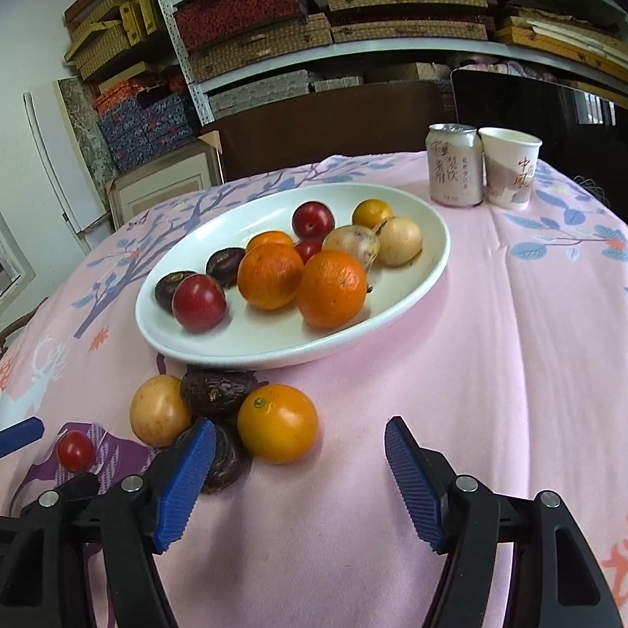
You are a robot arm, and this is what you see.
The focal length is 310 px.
need width of the large orange @ <331, 296> Roughly 3.7 cm
The tomato @ <73, 448> from the large orange @ <331, 296>, distance? Roughly 19.4 cm
How far away does the paper cup sit from the point where this was shot? Roughly 21.5 cm
Identify whichever of the large orange @ <331, 296> and the white plate lies farther from the camera. The white plate
From the paper cup @ <510, 152>, how far is the white plate @ <253, 338>? Roughly 30.7 cm
